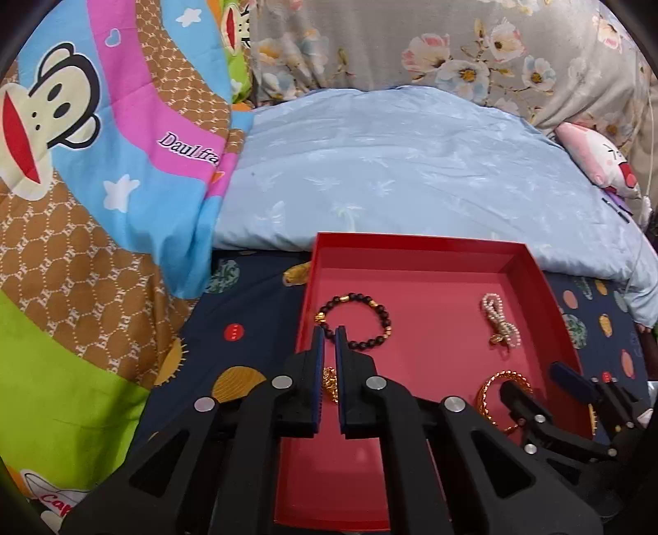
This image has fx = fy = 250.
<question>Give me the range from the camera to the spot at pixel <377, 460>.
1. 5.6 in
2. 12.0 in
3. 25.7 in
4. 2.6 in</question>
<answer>1. 5.6 in</answer>
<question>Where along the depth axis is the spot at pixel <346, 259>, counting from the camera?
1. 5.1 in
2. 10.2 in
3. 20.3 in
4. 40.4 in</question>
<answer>2. 10.2 in</answer>
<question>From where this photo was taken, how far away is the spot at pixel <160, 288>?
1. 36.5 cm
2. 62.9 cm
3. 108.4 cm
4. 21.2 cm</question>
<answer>4. 21.2 cm</answer>
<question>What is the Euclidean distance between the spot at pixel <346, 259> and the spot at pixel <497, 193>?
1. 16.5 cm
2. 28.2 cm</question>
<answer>2. 28.2 cm</answer>
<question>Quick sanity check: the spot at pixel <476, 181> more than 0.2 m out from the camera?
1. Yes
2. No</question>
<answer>1. Yes</answer>
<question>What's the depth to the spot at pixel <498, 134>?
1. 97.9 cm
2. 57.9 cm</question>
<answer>2. 57.9 cm</answer>
